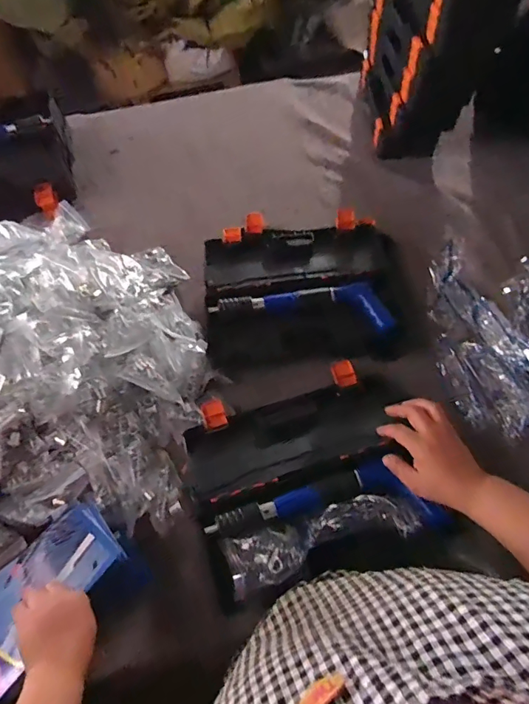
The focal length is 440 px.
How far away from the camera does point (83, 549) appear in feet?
1.969

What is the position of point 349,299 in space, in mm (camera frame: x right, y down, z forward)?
(149, -91, 762)

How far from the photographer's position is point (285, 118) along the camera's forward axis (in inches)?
45.70

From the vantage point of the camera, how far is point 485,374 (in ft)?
2.342

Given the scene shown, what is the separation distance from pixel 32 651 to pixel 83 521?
0.560ft

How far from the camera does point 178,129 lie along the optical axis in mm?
1173

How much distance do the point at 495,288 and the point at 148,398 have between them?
2.183 feet

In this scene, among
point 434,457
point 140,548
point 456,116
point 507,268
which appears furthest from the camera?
point 456,116

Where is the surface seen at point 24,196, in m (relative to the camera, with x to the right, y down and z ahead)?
(-0.539, -0.349, 0.977)

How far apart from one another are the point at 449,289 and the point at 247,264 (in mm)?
379

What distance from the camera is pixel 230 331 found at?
0.771m

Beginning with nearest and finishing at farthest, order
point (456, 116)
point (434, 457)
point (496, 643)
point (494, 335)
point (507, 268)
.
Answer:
point (496, 643), point (434, 457), point (494, 335), point (507, 268), point (456, 116)

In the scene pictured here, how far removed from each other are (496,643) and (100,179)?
1143 millimetres

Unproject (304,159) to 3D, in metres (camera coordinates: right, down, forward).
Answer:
(0.099, -0.472, 1.069)

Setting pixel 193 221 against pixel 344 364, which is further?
pixel 193 221

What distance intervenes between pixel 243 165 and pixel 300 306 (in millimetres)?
536

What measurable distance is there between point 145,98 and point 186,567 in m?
2.617

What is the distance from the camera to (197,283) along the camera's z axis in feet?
2.903

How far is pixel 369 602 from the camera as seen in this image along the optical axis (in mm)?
330

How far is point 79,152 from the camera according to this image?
3.618ft

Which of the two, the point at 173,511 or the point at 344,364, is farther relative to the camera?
the point at 344,364

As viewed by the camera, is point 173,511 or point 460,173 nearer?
point 173,511

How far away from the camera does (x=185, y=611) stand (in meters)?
0.597
